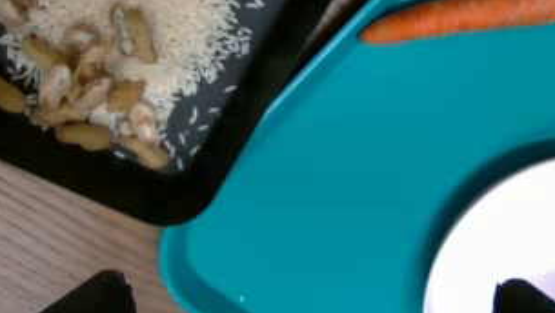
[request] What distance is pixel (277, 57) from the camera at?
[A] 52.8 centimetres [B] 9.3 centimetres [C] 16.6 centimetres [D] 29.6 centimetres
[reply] D
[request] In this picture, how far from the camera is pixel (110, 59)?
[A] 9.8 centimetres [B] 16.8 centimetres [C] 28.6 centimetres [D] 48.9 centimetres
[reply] C
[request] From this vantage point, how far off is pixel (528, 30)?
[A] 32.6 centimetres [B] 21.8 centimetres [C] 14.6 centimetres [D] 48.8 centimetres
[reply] A
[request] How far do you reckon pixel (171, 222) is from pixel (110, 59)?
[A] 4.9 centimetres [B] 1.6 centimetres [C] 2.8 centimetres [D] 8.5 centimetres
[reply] D
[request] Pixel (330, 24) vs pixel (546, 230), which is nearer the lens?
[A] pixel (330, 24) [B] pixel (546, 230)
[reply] A
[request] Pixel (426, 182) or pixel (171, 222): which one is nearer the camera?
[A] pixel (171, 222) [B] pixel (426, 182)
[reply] A
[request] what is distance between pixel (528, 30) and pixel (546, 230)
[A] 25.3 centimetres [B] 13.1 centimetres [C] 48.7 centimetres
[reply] B
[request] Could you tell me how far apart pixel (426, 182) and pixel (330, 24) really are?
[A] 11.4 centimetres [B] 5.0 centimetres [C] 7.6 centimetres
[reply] A
